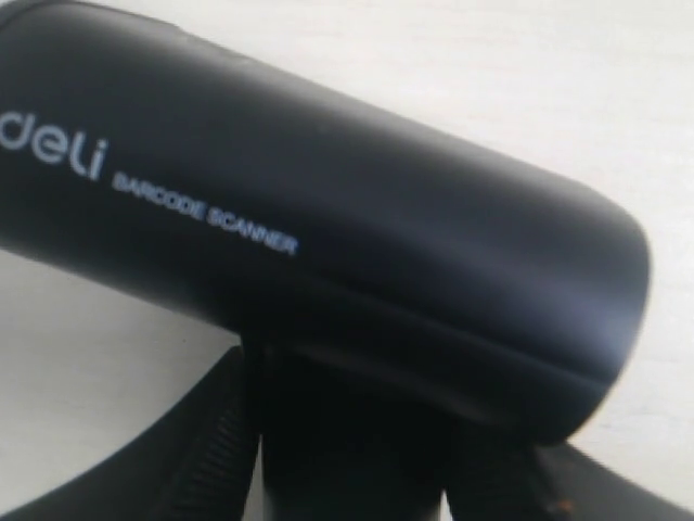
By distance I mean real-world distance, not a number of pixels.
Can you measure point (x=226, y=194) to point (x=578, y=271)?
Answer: 5 cm
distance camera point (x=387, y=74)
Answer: 13 cm.
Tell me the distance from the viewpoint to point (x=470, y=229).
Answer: It's about 7 cm away.
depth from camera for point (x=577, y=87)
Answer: The depth is 12 cm.
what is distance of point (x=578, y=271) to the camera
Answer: Approximately 7 cm.
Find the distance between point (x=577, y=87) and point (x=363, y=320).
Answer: 9 cm or so.
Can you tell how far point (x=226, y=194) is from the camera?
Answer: Roughly 7 cm from the viewpoint.
